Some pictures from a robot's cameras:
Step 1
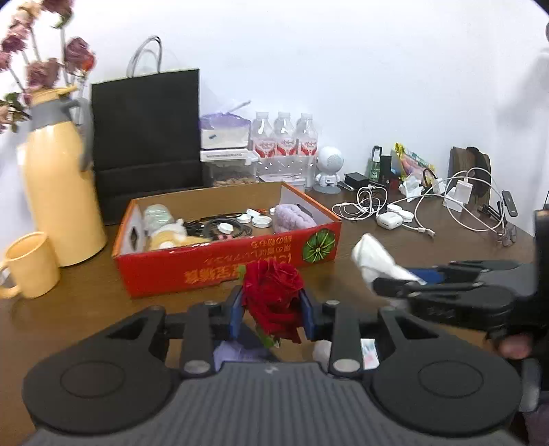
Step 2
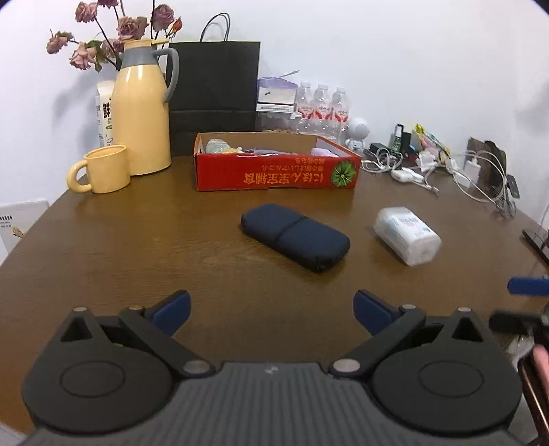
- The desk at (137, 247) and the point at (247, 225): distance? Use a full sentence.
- A string stretched from the desk at (137, 247) to the point at (247, 225) would measure 5.8 in.
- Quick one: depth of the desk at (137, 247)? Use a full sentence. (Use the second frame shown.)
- The desk at (137, 247) lies at roughly 11.6 in from the camera.
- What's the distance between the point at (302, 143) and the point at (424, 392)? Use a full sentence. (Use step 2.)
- The distance from the point at (302, 143) to the point at (424, 392) is 26.9 in.
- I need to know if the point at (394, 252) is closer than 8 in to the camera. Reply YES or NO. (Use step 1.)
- NO
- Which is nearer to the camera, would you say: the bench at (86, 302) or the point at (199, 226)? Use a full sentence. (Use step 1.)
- Measured from the camera, the closer of the bench at (86, 302) and the point at (199, 226) is the bench at (86, 302).
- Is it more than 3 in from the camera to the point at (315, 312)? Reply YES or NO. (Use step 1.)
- YES
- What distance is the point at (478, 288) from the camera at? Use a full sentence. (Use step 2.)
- Relative to the camera, the point at (478, 288) sits at a depth of 10.4 in.
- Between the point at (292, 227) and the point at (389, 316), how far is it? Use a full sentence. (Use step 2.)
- The vector from the point at (389, 316) to the point at (292, 227) has a length of 8.7 in.
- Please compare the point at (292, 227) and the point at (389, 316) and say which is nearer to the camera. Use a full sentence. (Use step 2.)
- Of the point at (292, 227) and the point at (389, 316), nearest the camera position is the point at (389, 316).
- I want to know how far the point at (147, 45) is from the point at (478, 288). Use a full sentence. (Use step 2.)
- The distance of the point at (147, 45) from the point at (478, 288) is about 29.0 in.
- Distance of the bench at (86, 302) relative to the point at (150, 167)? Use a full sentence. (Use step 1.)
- In the real scene, the point at (150, 167) and the bench at (86, 302) are separated by 12.4 in, point to point.
